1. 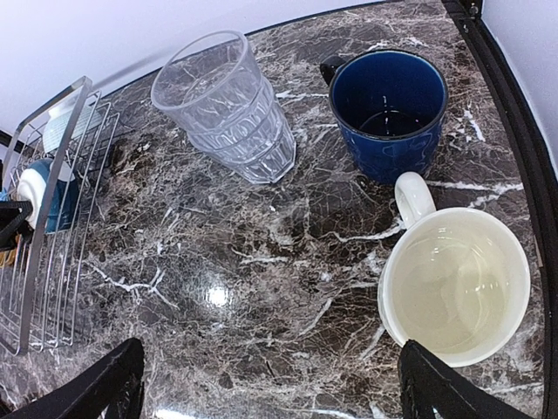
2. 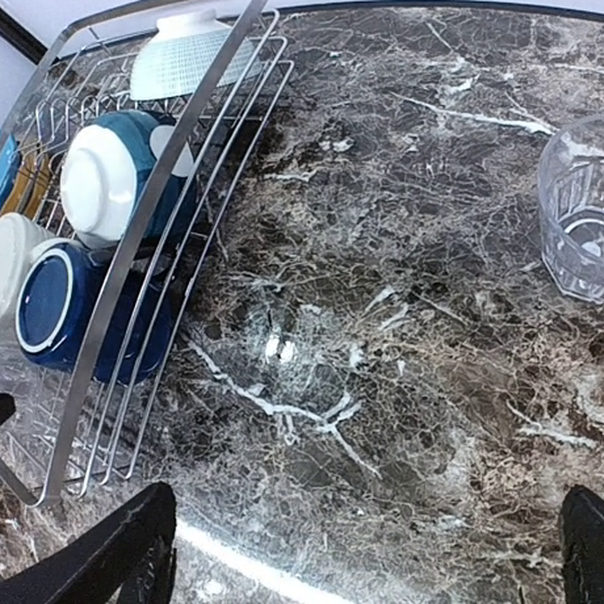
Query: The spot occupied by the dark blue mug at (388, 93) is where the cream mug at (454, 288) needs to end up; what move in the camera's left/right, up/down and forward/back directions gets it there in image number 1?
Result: Left by 40 millimetres, up by 166 millimetres, forward by 39 millimetres.
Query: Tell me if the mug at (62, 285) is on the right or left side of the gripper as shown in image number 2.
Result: Left.
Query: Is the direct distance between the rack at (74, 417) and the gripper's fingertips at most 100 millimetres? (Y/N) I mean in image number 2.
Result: N.
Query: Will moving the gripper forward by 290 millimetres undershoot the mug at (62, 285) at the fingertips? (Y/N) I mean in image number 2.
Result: N.
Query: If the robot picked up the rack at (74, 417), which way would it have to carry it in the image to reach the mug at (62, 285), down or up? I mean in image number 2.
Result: Up.
